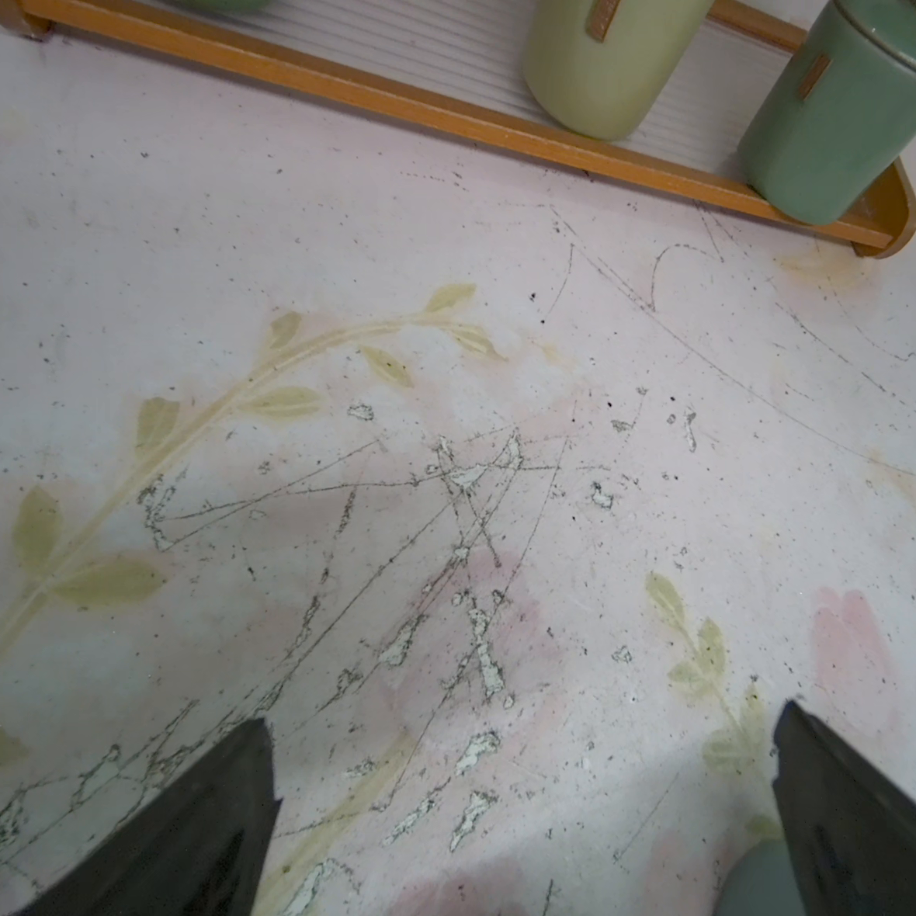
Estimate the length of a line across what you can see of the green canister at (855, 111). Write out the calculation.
Actual size ≈ 7.4 cm
Edge pixels: (793, 58), (901, 150)
Apparent size = √((901 − 793)² + (150 − 58)²) = 142 px
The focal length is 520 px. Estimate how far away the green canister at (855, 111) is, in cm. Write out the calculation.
Distance from the camera = focal length × actual size ÷ apparent size = 520 × 7.4 ÷ 142 = 27.1 cm
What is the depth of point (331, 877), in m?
0.165
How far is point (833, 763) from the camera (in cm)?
8.0
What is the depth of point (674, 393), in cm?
27.7
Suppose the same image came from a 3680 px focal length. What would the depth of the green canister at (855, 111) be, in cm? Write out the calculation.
Distance from the camera = focal length × actual size ÷ apparent size = 3680 × 7.4 ÷ 142 = 191.8 cm
